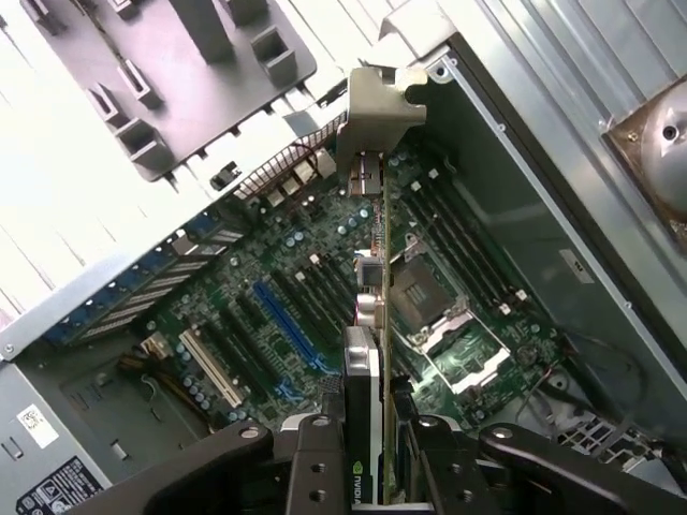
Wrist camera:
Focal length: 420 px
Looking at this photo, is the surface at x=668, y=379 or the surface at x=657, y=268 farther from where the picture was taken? the surface at x=657, y=268
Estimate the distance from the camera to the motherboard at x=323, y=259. approximately 399 millimetres
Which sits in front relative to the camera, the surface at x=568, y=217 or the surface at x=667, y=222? the surface at x=568, y=217
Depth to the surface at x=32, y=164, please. approximately 414 millimetres
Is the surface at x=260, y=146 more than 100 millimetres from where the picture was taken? yes
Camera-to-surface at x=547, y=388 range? approximately 425 millimetres
